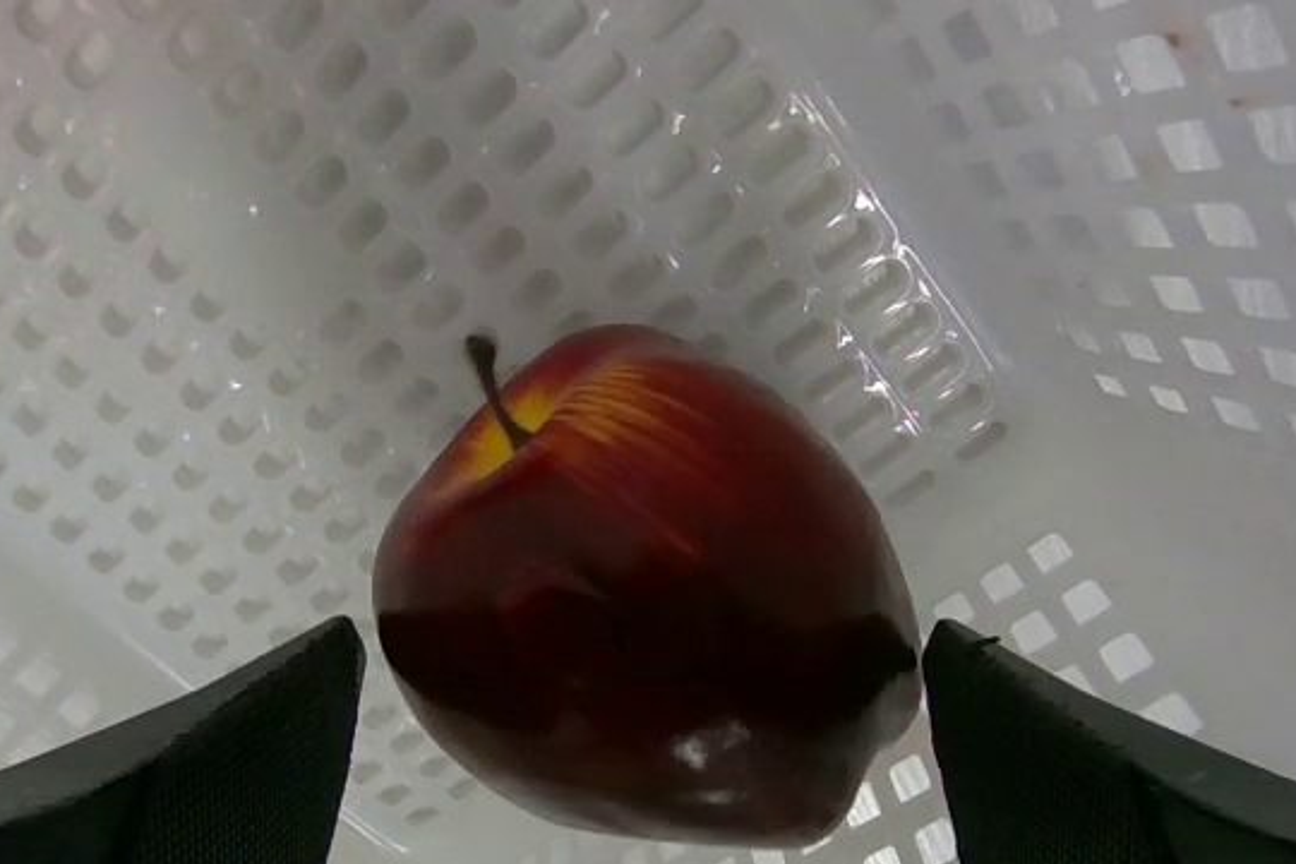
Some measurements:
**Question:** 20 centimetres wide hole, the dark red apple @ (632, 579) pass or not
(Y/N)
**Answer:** Y

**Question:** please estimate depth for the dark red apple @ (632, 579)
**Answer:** Roughly 12.0 centimetres from the viewpoint.

